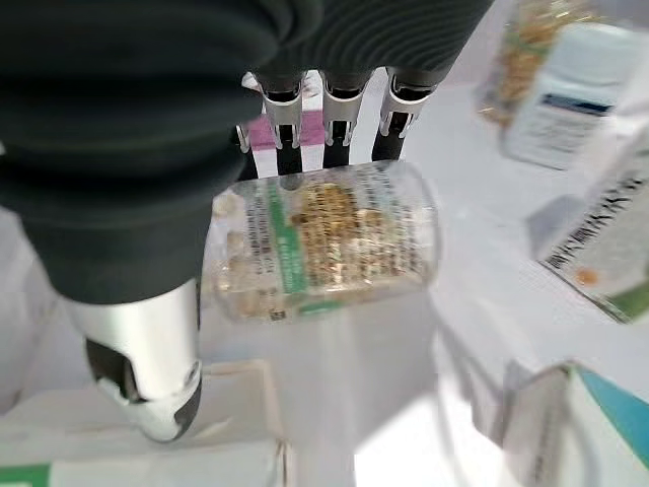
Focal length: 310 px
- larger camera distance the surface at (481, 342) or the surface at (624, 437): The surface at (481, 342).
- sensor-to-surface at (607, 337) distance: 13 centimetres.
- distance the surface at (575, 81) to the surface at (624, 437): 18 centimetres.
- distance from camera to the surface at (602, 333): 13 centimetres.
- 3D distance between the surface at (593, 310) and the surface at (586, 355): 2 centimetres.
- nearest to cam (the surface at (593, 310)|the surface at (575, 81)): The surface at (593, 310).
- distance between the surface at (607, 337) and the surface at (481, 342): 5 centimetres.
